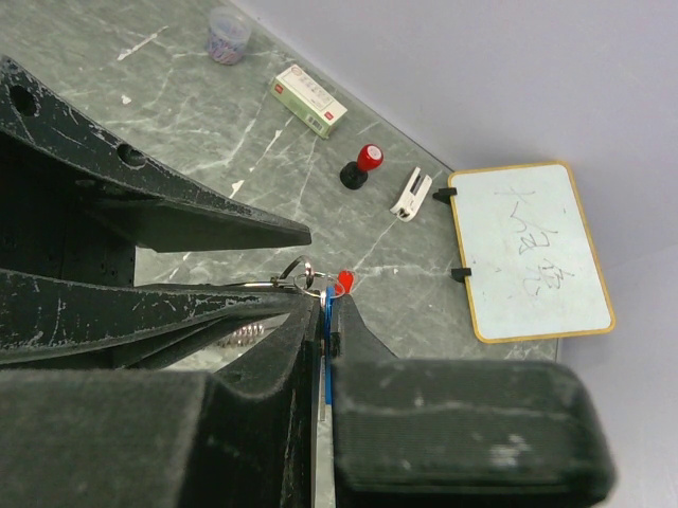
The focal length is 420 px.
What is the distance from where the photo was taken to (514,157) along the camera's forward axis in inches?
29.17

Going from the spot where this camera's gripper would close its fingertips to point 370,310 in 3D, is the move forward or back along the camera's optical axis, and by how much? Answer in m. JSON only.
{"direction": "forward", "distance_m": 0.439}

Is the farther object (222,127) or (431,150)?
(431,150)

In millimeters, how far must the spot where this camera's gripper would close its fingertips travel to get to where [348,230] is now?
476

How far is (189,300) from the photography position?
0.455 feet

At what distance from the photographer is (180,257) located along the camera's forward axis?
493 millimetres

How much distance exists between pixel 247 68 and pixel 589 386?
775 mm

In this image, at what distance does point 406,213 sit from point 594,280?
1.025ft

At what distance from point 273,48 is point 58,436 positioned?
0.762 metres

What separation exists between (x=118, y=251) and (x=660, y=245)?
871mm

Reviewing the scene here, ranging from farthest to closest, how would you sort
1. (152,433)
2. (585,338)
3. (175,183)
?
(585,338)
(175,183)
(152,433)

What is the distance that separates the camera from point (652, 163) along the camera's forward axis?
2.126 feet

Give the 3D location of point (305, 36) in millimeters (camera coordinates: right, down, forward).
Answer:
(-71, -368, 710)

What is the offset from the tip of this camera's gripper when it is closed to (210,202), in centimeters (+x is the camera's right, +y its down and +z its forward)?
(-4.8, -3.5, 0.5)

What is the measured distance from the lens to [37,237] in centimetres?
12.6

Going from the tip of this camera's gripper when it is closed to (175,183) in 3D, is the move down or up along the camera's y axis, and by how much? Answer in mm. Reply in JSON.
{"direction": "up", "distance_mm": 41}

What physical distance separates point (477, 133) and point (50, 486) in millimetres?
782

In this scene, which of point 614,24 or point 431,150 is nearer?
point 614,24

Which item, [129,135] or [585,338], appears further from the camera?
[585,338]

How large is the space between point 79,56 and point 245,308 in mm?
556

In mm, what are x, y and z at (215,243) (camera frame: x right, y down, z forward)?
(-57, -3, 182)

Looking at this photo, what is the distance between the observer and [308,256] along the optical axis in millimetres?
575

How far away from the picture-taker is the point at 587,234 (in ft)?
2.210

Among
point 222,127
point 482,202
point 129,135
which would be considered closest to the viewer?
point 129,135

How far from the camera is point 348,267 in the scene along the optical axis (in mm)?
599

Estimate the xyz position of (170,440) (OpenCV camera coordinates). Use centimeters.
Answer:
(-1.3, 1.4, 3.0)

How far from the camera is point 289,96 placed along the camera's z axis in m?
0.638
